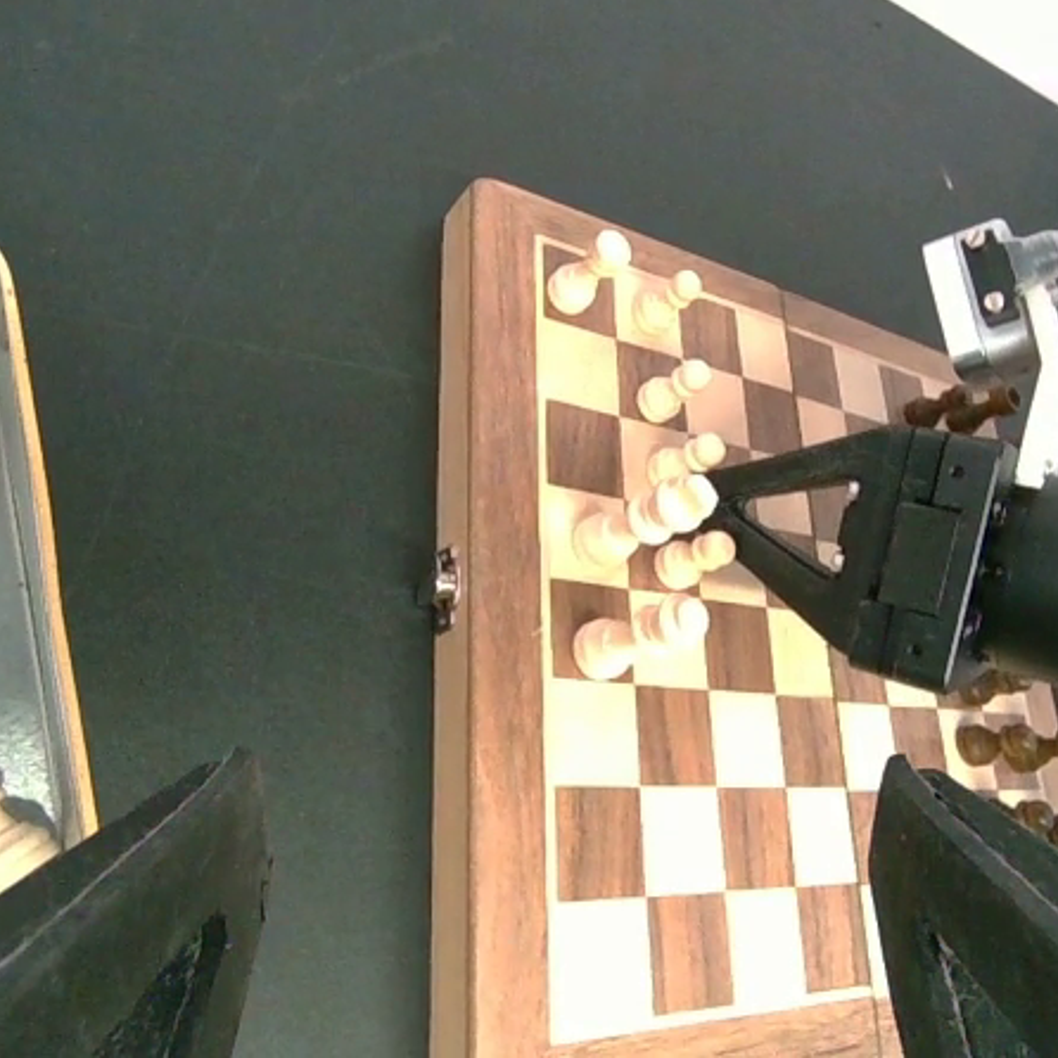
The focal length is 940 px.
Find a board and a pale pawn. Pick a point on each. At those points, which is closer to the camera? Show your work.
Board: at (651, 833), depth ~ 27.3 cm
Pale pawn: at (572, 285), depth ~ 31.7 cm
Depths: 27.3 < 31.7
Closer: board
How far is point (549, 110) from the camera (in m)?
0.391
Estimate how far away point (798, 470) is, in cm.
28.1
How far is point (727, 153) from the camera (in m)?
0.450
